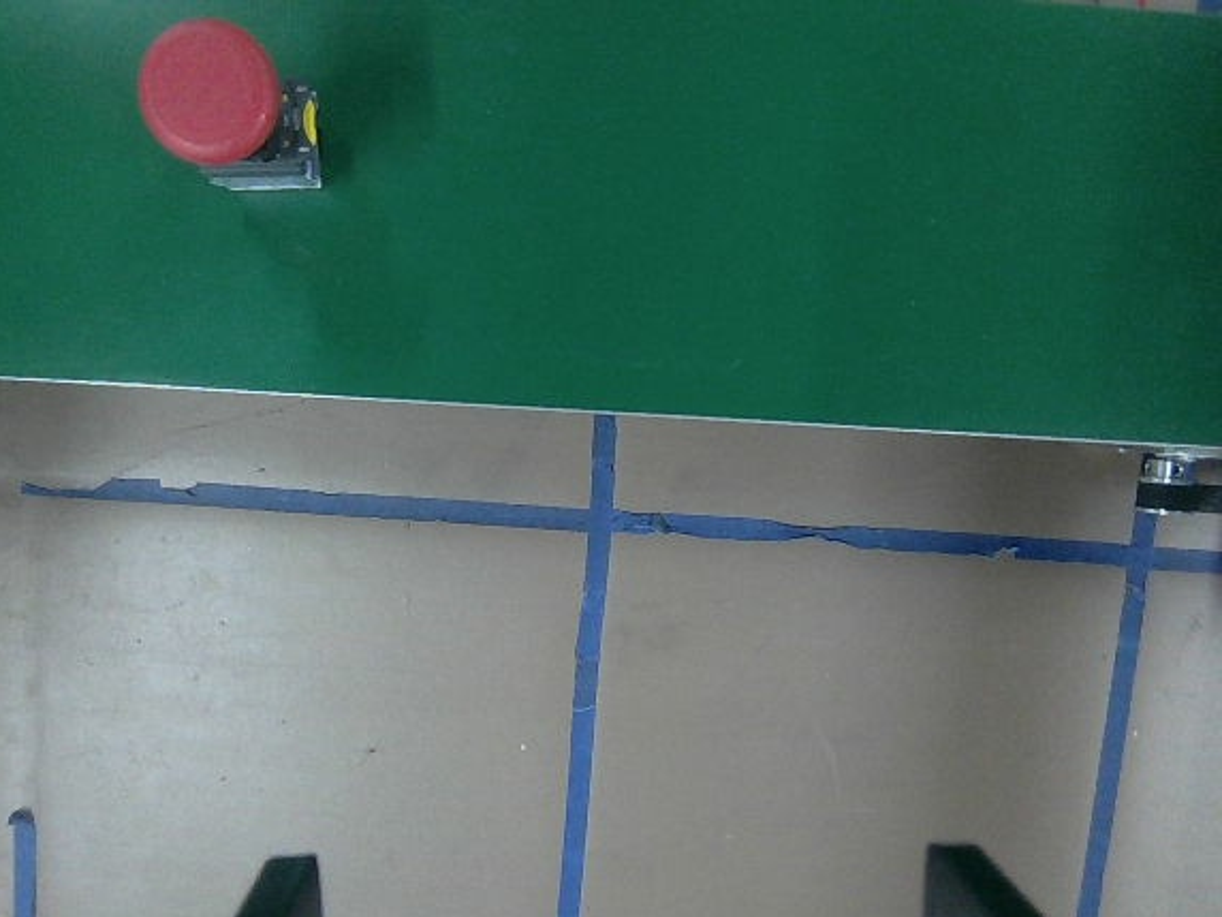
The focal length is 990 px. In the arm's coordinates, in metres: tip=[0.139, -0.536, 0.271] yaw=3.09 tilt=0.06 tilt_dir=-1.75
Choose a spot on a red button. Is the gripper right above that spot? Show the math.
Red button: pixel (208, 80)
Where the gripper would land: (567, 613)
Offset right in the picture ≈ -0.105 m
Offset up in the picture ≈ 0.180 m
Picture right, in the arm's axes = (cos(yaw), sin(yaw)) = (cos(3.09), sin(3.09)) = (-0.999, 0.052)
Picture up, in the arm's axes = (-sin(yaw), cos(yaw)) = (-0.052, -0.999)
Move = offset right × picture right + offset up × picture up = -0.105 × (-0.999, 0.052) + 0.180 × (-0.052, -0.999) = (0.096, -0.185) m
Goal = tip + move = (0.139, -0.536) + (0.096, -0.185) = (0.235, -0.721) m
Distance to move = √(0.096² + (-0.185)²) = 0.208 m
Lined up (within 0.02 m)? 0.208 ≥ 0.02, so no
